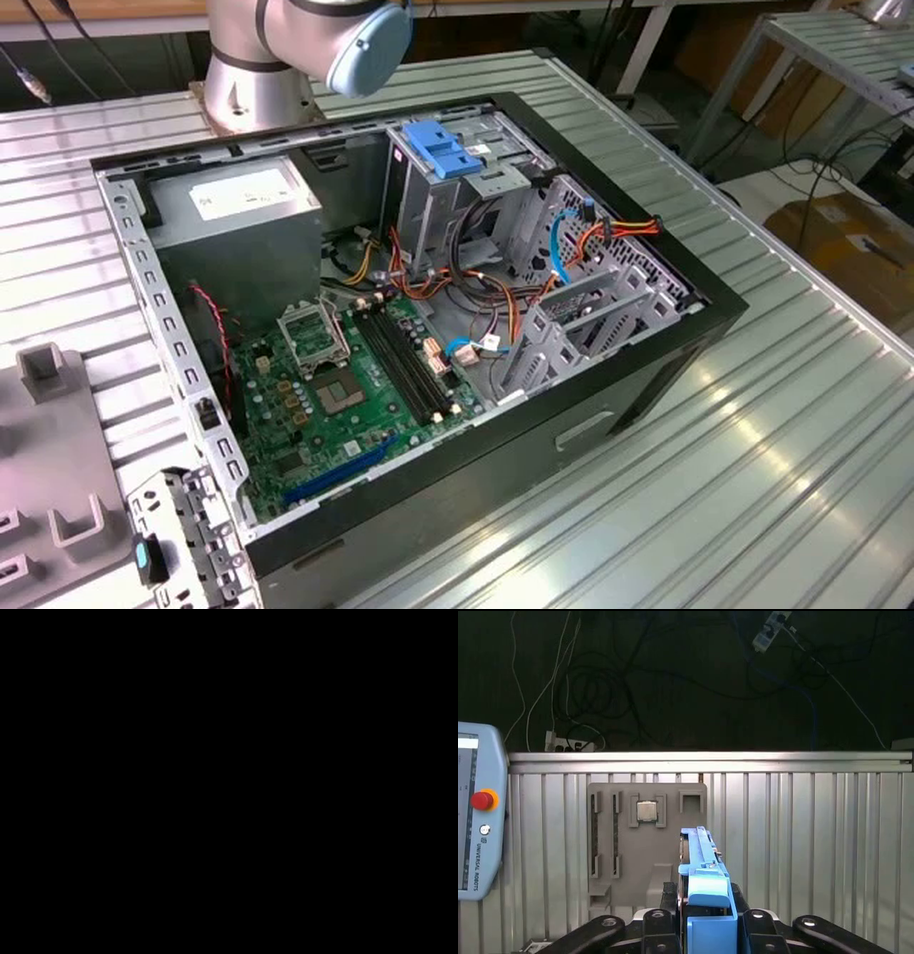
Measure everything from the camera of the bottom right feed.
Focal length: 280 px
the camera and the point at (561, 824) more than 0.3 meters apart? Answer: yes
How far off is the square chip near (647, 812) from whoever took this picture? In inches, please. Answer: About 19 inches.
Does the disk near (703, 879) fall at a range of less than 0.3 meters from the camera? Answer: yes
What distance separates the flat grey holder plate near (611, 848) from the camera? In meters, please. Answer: Its depth is about 0.49 meters.
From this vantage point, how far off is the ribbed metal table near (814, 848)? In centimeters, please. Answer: I'd say 51 centimeters.
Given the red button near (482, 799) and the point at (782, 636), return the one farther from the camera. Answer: The point at (782, 636) is further away.
